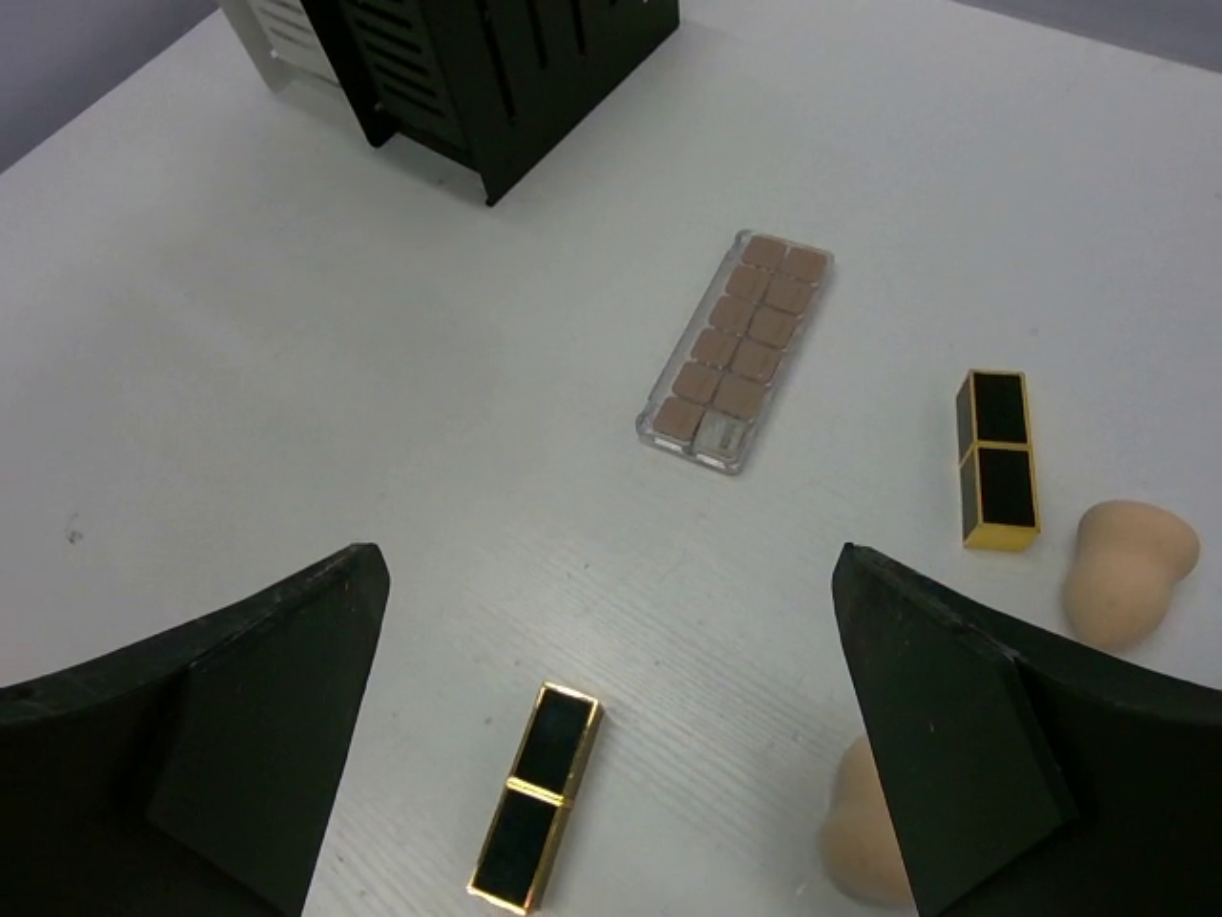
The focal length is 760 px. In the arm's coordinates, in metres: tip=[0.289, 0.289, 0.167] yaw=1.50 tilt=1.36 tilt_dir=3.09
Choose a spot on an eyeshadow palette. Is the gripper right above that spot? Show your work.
Eyeshadow palette: at (722, 373)
Spot straight below the gripper: (659, 712)
Error right in the picture ≈ 0.036 m
Error up in the picture ≈ 0.147 m
Picture right, in the arm's axes = (cos(yaw), sin(yaw)) = (cos(1.50), sin(1.50)) = (0.071, 0.997)
Picture up, in the arm's axes = (-sin(yaw), cos(yaw)) = (-0.997, 0.071)
Move = error right * picture right + error up * picture up = 0.036 * (0.071, 0.997) + 0.147 * (-0.997, 0.071) = (-0.144, 0.046) m
Goal = tip + move = (0.289, 0.289) + (-0.144, 0.046) = (0.145, 0.335) m
Distance to move = sqrt((-0.144)^2 + 0.046^2) = 0.151 m
Lined up (within 0.02 m)? 0.151 >= 0.02, so no
